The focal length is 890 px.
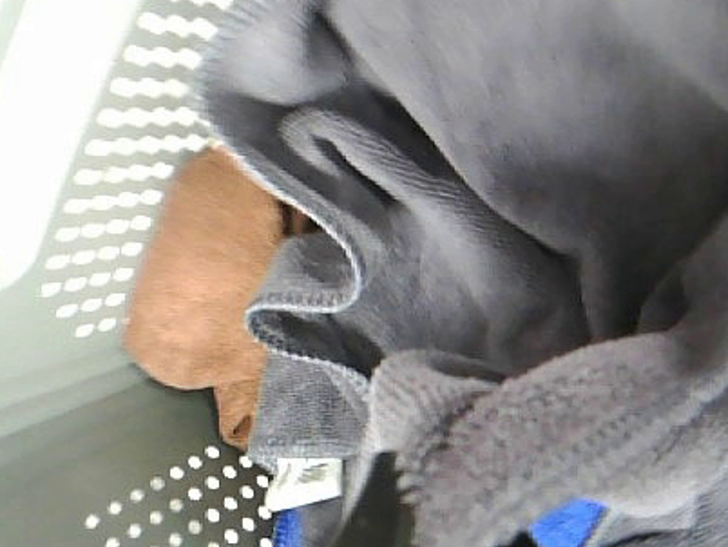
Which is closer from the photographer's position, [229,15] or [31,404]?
[229,15]

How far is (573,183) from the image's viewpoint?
0.784ft

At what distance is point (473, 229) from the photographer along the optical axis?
0.25 metres

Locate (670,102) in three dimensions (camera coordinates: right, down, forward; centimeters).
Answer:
(7.5, -4.2, 21.4)

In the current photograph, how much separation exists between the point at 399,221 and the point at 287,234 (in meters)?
0.06

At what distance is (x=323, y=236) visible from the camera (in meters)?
0.28

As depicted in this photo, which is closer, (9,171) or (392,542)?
(392,542)

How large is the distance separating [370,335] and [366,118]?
0.241 ft

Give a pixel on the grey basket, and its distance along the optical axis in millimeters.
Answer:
[11,486], 288 millimeters

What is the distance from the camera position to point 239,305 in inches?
12.07

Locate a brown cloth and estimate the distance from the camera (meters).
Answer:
(200, 287), 0.304 meters

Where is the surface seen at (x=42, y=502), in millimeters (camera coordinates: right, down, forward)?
(-101, 72, 290)

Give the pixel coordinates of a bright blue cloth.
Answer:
[569, 527]

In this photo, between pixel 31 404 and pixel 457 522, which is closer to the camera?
pixel 457 522

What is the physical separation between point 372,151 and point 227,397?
12.6 centimetres

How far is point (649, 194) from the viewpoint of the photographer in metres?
0.24

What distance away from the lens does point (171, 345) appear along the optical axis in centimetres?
32.0

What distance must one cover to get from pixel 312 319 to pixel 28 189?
3.58 inches

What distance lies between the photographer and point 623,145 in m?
0.23

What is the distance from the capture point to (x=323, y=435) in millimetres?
300

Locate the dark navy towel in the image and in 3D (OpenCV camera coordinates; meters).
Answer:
(571, 194), at (0.057, -0.022, 0.241)
